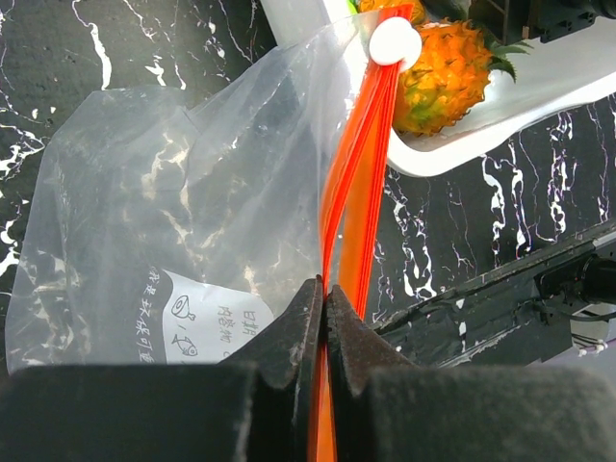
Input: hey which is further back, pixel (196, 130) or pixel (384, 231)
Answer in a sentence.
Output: Ranking pixel (196, 130) and pixel (384, 231) by depth, the farther comes out as pixel (384, 231).
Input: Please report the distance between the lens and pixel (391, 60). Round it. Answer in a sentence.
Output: The camera sees pixel (391, 60) at a depth of 14 centimeters.
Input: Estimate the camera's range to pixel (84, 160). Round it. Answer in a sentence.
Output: The estimated depth of pixel (84, 160) from the camera is 32 centimeters.
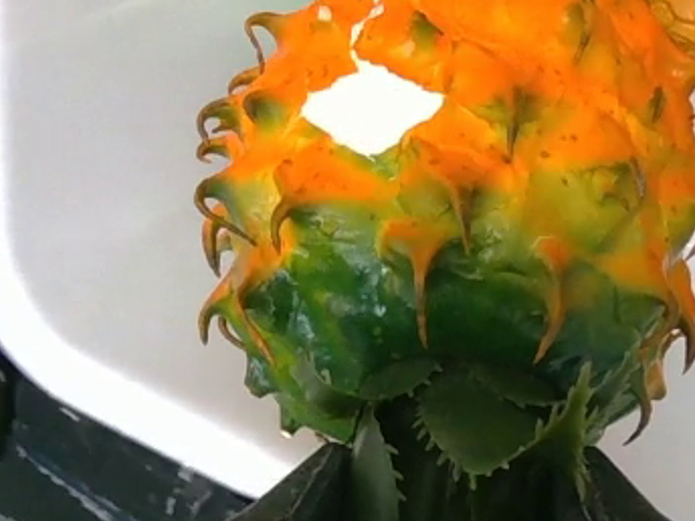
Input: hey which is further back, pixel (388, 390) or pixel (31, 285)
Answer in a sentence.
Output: Ranking pixel (388, 390) and pixel (31, 285) by depth, the farther comes out as pixel (31, 285).
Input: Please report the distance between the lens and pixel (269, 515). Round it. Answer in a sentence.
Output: The camera sees pixel (269, 515) at a depth of 11 centimeters.
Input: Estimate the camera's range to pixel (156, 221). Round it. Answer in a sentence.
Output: The estimated depth of pixel (156, 221) from the camera is 28 centimeters.
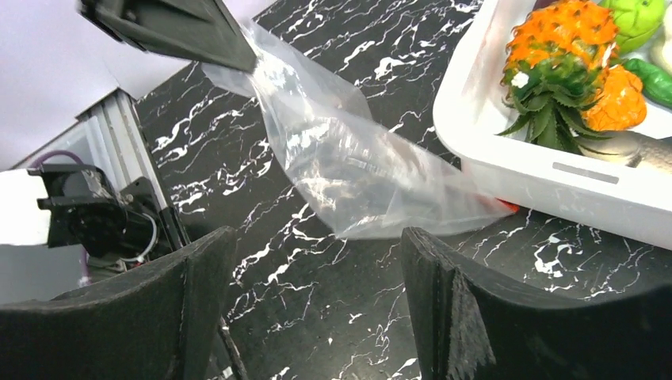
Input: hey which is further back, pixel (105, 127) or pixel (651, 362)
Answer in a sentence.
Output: Ranking pixel (105, 127) and pixel (651, 362) by depth, the farther comes out as pixel (105, 127).
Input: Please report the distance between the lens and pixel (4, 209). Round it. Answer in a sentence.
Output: The camera sees pixel (4, 209) at a depth of 31 centimeters.
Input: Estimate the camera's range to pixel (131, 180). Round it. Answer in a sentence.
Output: The estimated depth of pixel (131, 180) from the camera is 52 centimeters.
